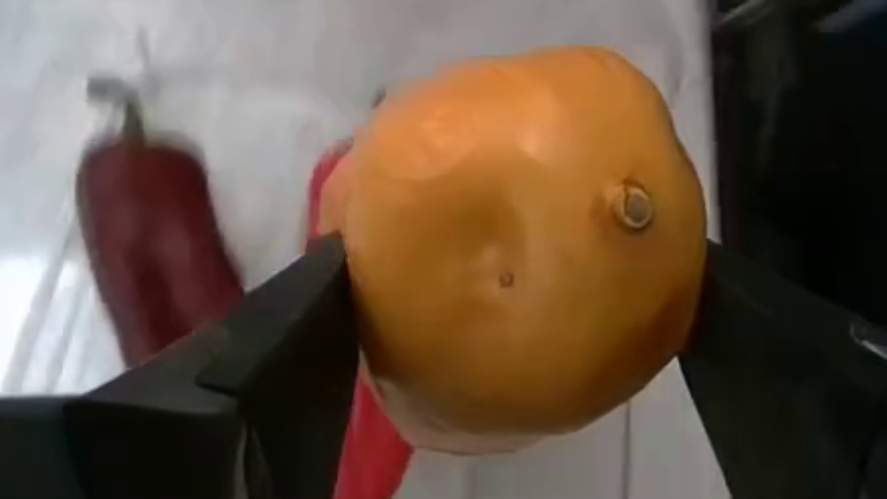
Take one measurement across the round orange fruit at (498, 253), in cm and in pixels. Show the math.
Real size: about 4.9 cm
Opposite edges: (354, 292), (703, 198)
Size in pixels = sqrt((703 - 354)^2 + (292 - 198)^2) = 361 px
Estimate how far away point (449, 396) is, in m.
0.085
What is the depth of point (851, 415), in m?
0.061
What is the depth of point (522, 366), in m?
0.081
